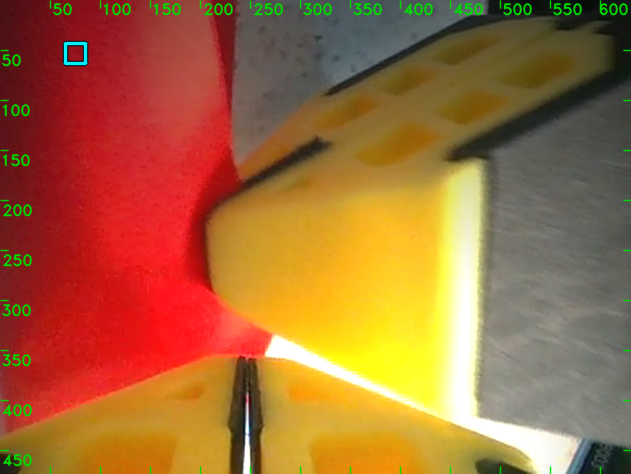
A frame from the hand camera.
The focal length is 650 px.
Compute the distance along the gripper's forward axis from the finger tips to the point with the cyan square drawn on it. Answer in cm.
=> 1.4 cm
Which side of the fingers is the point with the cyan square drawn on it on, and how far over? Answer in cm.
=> Left: 2.3 cm
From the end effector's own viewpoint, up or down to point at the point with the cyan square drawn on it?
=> Up
